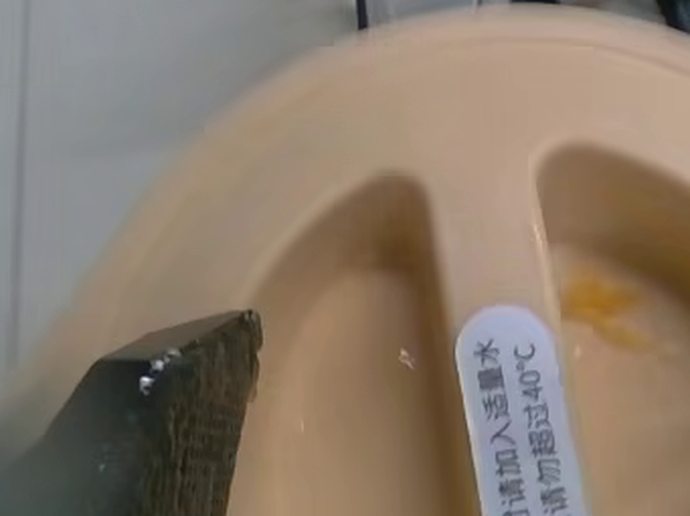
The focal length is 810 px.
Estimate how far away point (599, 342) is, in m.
0.12
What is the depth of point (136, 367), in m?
0.07
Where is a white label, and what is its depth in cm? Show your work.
Pixel: (506, 353)
Opposite edges: (477, 477), (577, 461)
Apparent size = √((577 - 477)² + (477 - 461)²) = 101 px
Real size ≈ 1.2 cm
Depth = focal length × real size / apparent size = 810 × 1.2 / 101 = 9.6 cm
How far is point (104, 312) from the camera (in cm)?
10.6
